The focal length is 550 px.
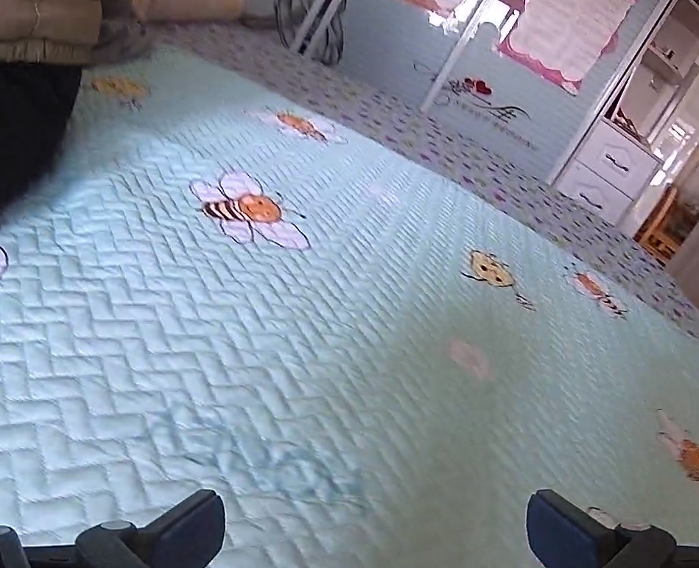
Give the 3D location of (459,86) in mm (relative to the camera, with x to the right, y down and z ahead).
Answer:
(505, -946, 2461)

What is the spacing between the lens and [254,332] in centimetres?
38.3

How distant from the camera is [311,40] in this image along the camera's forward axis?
2483 mm

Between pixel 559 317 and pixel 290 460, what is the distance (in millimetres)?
511

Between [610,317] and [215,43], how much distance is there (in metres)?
1.103

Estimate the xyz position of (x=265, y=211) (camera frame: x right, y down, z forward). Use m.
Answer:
(-0.085, -0.074, 0.555)

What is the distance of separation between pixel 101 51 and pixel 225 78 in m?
0.279

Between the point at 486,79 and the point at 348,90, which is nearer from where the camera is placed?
the point at 348,90

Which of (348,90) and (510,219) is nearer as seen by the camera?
(510,219)

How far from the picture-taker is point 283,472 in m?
0.289

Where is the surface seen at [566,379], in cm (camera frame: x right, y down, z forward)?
(23.1, 9.7, 55.0)

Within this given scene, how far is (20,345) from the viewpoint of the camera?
0.908ft

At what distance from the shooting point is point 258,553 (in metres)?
0.239

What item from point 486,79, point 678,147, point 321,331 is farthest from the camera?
point 678,147

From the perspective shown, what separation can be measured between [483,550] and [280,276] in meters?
0.274

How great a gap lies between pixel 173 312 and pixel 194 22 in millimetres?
1374

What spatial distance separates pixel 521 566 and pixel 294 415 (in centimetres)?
17.3

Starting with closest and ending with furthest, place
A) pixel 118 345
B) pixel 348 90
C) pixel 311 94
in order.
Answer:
pixel 118 345 → pixel 311 94 → pixel 348 90

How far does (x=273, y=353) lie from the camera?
1.222 feet

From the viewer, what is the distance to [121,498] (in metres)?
0.231

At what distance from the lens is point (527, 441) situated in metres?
0.419

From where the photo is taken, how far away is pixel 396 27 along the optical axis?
2.411 metres

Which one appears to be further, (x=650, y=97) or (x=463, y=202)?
(x=650, y=97)
